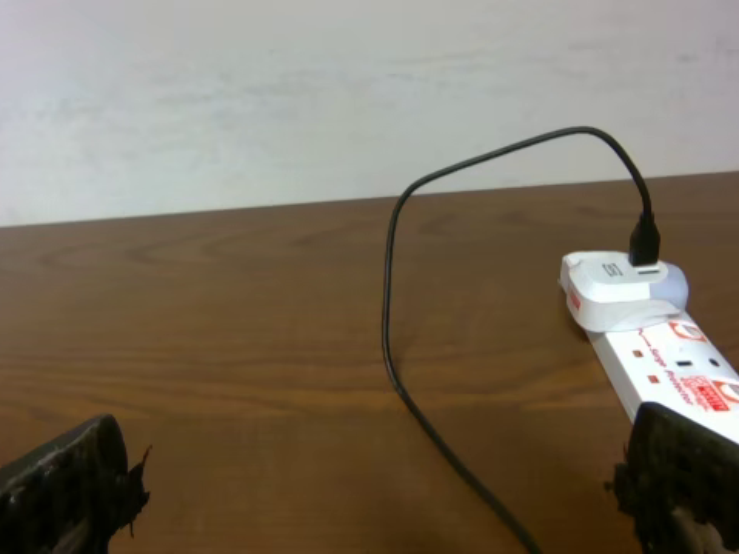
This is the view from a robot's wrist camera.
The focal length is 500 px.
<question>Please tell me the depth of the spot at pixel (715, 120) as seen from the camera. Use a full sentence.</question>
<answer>The spot at pixel (715, 120) is at a depth of 55.5 cm.</answer>
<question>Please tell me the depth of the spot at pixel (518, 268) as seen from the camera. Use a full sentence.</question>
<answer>The spot at pixel (518, 268) is at a depth of 43.3 cm.</answer>
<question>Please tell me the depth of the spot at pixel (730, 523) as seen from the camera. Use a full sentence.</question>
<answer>The spot at pixel (730, 523) is at a depth of 7.1 cm.</answer>
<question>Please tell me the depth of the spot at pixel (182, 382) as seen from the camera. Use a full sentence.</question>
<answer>The spot at pixel (182, 382) is at a depth of 36.4 cm.</answer>
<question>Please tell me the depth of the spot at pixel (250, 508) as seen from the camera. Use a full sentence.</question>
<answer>The spot at pixel (250, 508) is at a depth of 27.0 cm.</answer>
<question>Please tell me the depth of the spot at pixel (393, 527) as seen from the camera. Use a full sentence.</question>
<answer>The spot at pixel (393, 527) is at a depth of 25.1 cm.</answer>
